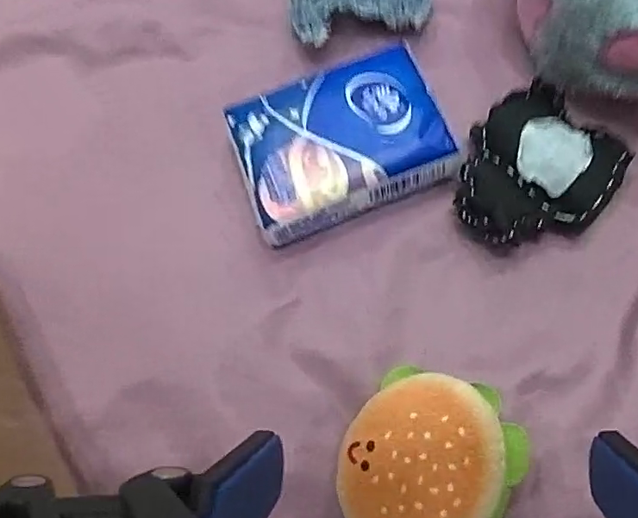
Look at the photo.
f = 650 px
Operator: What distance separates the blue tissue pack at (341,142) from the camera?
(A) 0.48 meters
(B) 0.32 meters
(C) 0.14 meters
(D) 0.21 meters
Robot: D
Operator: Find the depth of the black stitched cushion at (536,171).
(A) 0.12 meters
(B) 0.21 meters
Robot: B
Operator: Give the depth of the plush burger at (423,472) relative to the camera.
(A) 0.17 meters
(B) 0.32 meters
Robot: A
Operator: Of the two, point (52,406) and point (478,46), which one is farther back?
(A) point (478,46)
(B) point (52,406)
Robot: A
